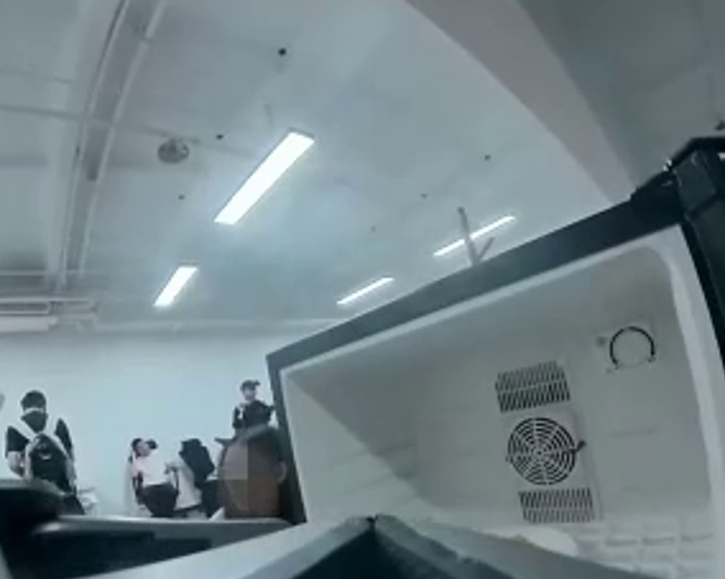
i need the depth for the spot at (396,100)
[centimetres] The camera is 332.4 cm from the spot at (396,100).
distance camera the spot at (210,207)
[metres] It's 4.081 m away.
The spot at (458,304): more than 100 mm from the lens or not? Yes
